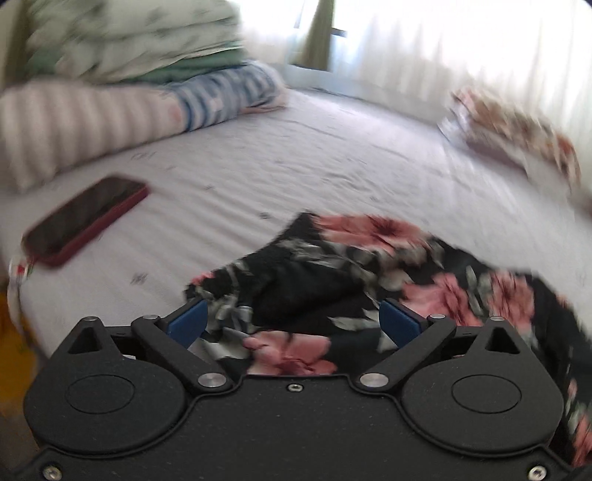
Q: From where the camera is, is the spot at 227,216 the more distant one compared to the spot at 434,155? (yes/no)
A: No
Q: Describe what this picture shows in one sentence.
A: A black gripper is held over a bed with a crumpled black floral cloth on it, with a phone, rolled and folded bedding, and pale curtains beyond.
Q: Of the two, the spot at 223,115 and the spot at 151,221, which is closest to the camera?
A: The spot at 151,221 is closer to the camera.
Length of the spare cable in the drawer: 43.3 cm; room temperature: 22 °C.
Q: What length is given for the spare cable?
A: 43.3 cm
Q: distance camera the spot at 114,249
A: About 21.9 cm.
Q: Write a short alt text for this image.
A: A gripper reaches toward a rumpled dark floral cloth on a white sheet.
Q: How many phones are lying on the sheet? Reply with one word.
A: One
Q: Is it the red case located at 87,218 or the striped roll located at 122,89 that's farther from the camera?
A: The striped roll is further away.
